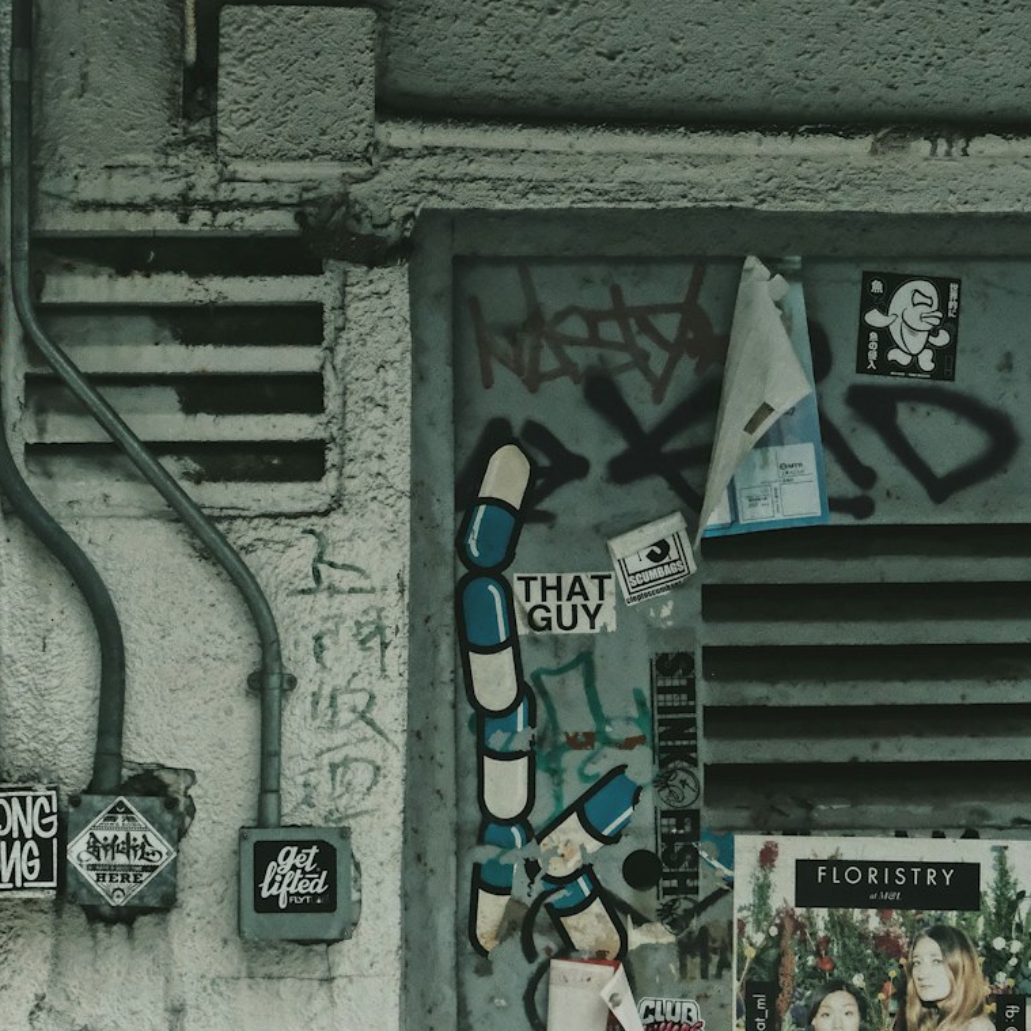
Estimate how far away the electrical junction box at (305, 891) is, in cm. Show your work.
Edges: (238, 884), (357, 884)
Physical size ≈ 22.6 cm
Apparent size = 357 - 238 = 119 px
Focal length ≈ 2030 px
Distance = focal length * physical size / apparent size = 2030 * 22.6 / 119 = 385.5 cm
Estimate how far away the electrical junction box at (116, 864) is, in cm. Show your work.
Edges: (123, 793), (123, 920)
Physical size ≈ 24.2 cm
Apparent size = 920 - 793 = 127 px
Distance = focal length * physical size / apparent size = 2030 * 24.2 / 127 = 386.8 cm
